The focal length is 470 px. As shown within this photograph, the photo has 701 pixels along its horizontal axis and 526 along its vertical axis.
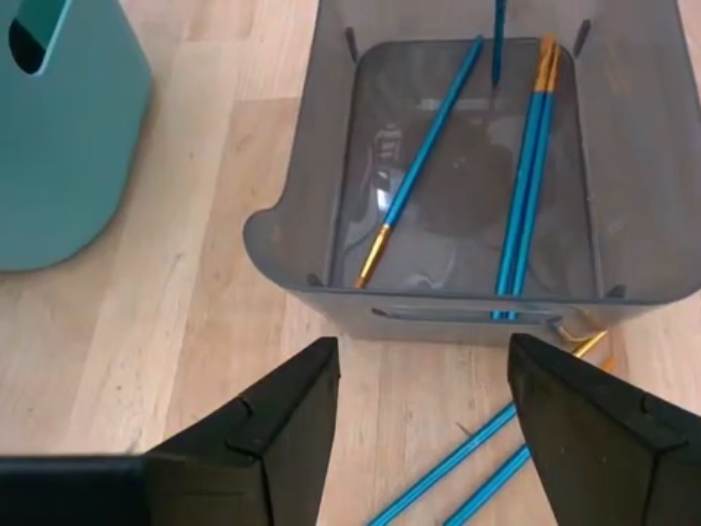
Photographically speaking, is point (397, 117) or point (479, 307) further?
point (397, 117)

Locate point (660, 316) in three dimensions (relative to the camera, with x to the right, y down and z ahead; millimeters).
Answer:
(133, 23, 193)

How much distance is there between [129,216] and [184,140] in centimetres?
5.3

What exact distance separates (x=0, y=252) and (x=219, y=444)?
0.21m

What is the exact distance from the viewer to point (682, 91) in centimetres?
14.4

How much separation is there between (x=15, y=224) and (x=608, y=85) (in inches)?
10.67

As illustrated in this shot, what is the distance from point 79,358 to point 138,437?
51 millimetres

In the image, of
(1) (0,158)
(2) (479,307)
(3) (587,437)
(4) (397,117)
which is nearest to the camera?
(3) (587,437)

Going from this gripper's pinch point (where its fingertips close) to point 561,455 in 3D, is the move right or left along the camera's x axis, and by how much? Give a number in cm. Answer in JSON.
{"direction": "right", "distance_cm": 2.0}

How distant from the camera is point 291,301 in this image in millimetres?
224

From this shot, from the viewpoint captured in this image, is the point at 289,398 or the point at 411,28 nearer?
the point at 289,398

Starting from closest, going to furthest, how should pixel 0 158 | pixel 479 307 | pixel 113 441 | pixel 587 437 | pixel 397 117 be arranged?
1. pixel 587 437
2. pixel 479 307
3. pixel 0 158
4. pixel 113 441
5. pixel 397 117

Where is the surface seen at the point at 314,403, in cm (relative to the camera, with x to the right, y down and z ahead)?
(-0.6, 2.4, 8.1)

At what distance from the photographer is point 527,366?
0.300 feet

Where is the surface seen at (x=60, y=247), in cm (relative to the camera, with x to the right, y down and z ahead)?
(-13.9, -0.7, 23.4)

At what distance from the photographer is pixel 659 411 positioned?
6.5 cm

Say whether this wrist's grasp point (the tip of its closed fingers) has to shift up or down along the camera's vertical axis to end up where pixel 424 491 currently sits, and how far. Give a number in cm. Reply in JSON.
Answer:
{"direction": "down", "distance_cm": 6.8}

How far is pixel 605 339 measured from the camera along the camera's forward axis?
193 millimetres

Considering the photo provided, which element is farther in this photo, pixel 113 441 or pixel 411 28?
pixel 411 28

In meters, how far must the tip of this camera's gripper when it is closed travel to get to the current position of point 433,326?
0.07

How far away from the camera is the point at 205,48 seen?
302 millimetres

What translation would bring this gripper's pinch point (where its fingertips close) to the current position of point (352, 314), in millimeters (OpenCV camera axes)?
(-15, -3, 52)

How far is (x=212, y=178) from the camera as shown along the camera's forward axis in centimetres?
26.0

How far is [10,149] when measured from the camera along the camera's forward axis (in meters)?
0.18

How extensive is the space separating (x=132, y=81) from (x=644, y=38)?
24.8 cm

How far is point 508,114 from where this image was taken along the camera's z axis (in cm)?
24.6
